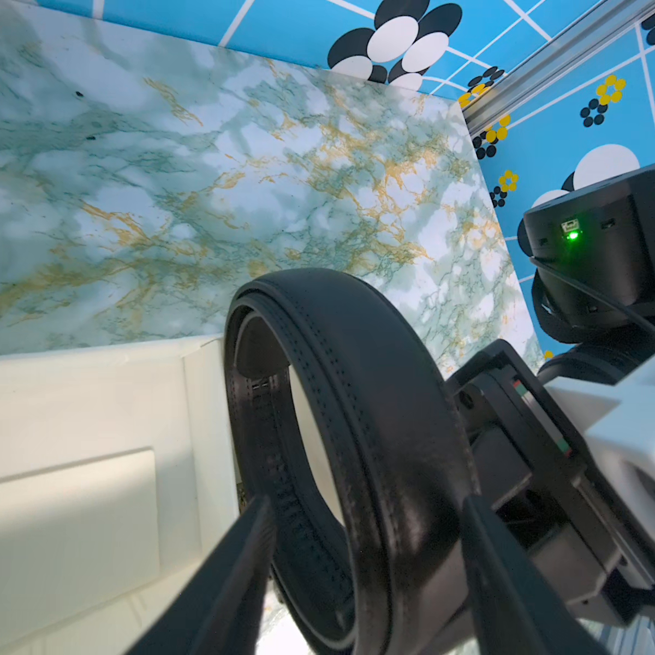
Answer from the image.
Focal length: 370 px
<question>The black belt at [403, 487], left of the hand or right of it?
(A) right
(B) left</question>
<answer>A</answer>
